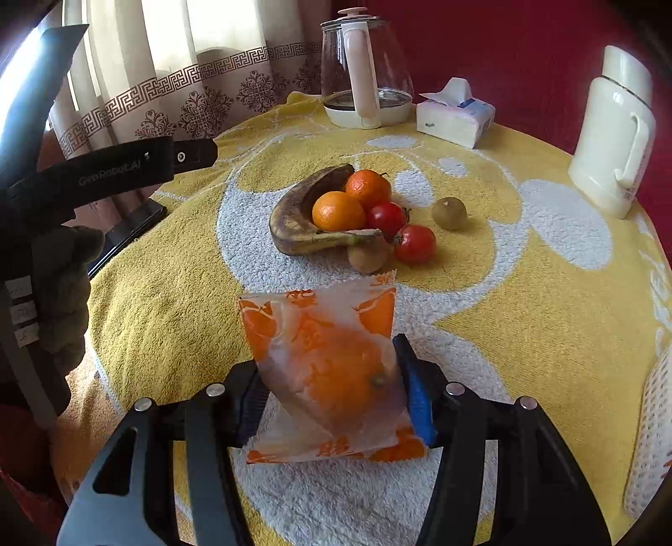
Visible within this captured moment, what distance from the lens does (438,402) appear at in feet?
0.23

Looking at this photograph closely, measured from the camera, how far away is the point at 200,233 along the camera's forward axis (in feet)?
0.75

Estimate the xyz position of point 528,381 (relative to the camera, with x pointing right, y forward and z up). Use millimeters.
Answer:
(112, 108, -61)

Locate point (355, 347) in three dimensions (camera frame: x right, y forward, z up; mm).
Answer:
(8, 94, -27)

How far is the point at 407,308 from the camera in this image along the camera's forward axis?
152mm

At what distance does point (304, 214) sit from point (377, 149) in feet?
0.51

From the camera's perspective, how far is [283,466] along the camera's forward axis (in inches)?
3.87

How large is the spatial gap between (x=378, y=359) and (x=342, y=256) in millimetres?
101

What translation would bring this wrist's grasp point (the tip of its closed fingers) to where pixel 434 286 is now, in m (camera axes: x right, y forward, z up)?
(0.065, 0.030, 0.029)

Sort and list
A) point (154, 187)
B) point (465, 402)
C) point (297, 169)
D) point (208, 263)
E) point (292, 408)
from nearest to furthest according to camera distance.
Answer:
point (465, 402)
point (292, 408)
point (208, 263)
point (297, 169)
point (154, 187)

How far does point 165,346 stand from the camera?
5.79 inches

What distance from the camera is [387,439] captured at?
0.09 meters

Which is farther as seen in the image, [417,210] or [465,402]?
[417,210]

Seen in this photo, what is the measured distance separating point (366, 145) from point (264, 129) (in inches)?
8.22

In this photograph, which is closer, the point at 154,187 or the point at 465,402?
the point at 465,402

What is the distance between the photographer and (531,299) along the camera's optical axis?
139 millimetres

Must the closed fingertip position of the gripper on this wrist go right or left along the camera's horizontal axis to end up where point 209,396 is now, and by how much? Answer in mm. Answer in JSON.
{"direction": "left", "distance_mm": 40}

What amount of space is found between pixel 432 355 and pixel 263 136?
39.2 cm

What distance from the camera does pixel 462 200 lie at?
21.1cm

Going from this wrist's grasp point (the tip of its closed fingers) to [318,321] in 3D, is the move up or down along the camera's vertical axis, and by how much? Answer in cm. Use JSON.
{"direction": "up", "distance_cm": 1.9}

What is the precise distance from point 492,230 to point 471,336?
0.338 feet

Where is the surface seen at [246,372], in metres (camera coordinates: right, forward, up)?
(-0.032, 0.086, -0.036)

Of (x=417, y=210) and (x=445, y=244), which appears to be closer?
(x=445, y=244)

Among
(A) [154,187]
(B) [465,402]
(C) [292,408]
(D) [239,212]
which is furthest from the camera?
(A) [154,187]

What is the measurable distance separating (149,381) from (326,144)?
0.32m

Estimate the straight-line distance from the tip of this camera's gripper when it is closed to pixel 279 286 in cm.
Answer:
6.6

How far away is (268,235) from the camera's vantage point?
21.1 centimetres
